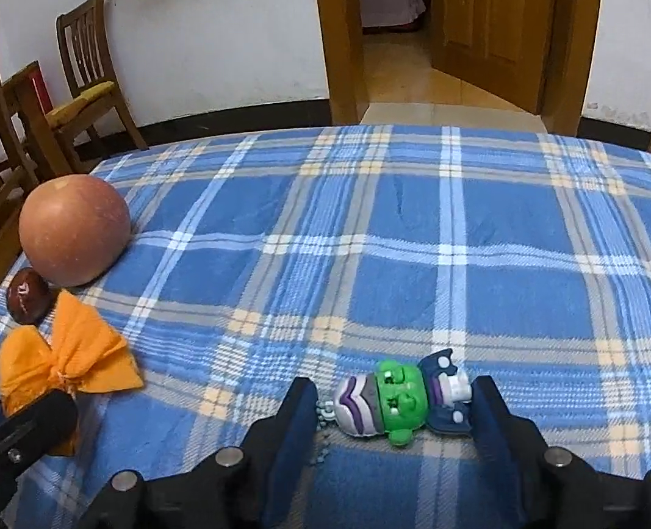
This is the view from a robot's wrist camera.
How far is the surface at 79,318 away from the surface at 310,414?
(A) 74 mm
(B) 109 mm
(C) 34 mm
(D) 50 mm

B

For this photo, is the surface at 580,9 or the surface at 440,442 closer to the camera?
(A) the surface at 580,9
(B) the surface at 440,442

B

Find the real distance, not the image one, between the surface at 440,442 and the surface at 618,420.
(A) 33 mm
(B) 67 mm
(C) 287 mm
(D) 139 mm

B

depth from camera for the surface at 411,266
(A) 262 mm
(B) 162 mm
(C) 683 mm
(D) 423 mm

B

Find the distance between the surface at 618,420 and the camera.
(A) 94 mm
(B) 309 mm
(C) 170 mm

A

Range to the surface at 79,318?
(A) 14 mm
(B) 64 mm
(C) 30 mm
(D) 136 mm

D

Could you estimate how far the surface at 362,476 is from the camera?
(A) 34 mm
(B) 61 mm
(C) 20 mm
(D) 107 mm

D

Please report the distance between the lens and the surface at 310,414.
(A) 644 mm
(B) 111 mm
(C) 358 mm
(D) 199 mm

B

